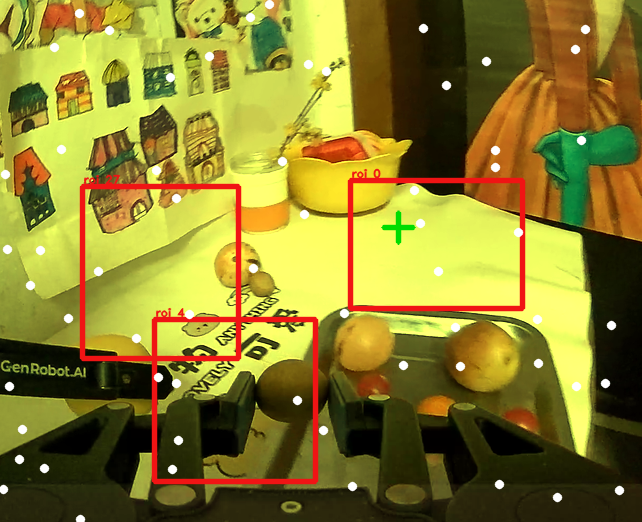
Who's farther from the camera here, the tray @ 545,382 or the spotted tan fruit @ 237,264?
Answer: The spotted tan fruit.
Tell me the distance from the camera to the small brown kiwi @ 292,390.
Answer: Approximately 128 mm.
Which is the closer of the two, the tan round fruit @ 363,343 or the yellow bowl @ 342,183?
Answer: The tan round fruit.
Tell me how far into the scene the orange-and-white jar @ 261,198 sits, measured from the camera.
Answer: Approximately 542 mm.
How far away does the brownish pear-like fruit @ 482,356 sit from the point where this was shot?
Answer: Approximately 253 mm.
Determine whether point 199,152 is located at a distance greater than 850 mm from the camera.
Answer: No.
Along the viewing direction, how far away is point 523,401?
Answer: Approximately 260 mm.
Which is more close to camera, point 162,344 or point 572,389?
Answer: Point 572,389.
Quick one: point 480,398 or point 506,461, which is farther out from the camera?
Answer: Point 480,398.
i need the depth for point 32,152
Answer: Approximately 304 mm.
